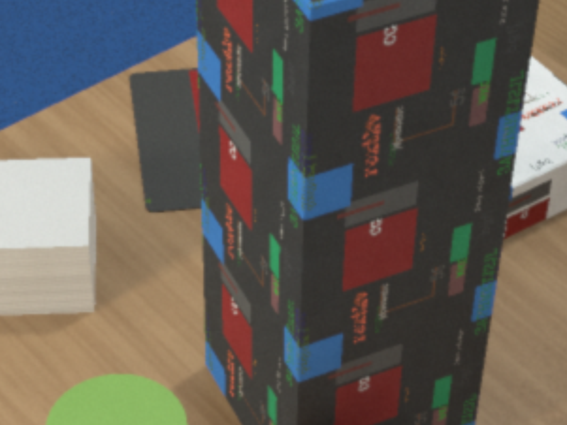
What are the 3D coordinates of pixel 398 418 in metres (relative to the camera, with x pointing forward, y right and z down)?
(0.536, 0.037, 0.066)

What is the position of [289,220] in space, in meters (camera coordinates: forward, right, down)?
(0.466, 0.002, 0.002)

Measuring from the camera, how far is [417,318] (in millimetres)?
506

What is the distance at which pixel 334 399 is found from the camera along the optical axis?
20.23 inches

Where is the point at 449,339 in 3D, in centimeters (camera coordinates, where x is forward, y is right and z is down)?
(52.0, 5.1, 3.9)

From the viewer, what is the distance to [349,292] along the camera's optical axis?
1.586 feet

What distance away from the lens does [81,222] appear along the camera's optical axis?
0.595 m

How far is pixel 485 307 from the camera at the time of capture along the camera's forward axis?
0.518 metres

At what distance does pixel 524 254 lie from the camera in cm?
63.5

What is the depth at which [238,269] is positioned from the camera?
20.57 inches

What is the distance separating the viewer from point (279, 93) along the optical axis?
1.454 ft

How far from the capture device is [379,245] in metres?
0.476
